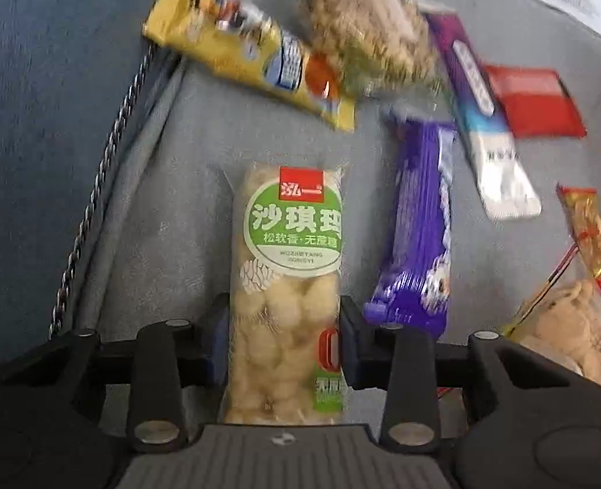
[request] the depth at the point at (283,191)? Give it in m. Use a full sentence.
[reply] Looking through the camera, the point at (283,191) is about 0.149 m away.
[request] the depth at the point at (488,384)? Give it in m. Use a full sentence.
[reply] Looking through the camera, the point at (488,384) is about 0.076 m away.
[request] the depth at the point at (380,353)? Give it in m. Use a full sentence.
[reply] Looking through the camera, the point at (380,353) is about 0.101 m away.
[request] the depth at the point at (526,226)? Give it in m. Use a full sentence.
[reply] Looking through the camera, the point at (526,226) is about 0.215 m away.
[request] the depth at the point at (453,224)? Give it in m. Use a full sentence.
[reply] Looking through the camera, the point at (453,224) is about 0.206 m away.
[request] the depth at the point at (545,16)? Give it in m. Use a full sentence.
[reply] Looking through the camera, the point at (545,16) is about 0.297 m away.
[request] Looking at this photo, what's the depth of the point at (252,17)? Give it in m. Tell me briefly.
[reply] The depth at the point at (252,17) is 0.176 m.
